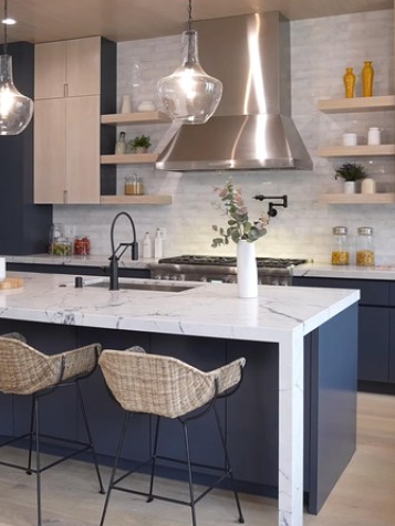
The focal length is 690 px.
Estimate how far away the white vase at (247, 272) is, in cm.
333.2
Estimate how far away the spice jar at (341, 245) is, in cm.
542.6
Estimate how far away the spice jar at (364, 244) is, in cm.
534.0
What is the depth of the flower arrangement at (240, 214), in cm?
322.1
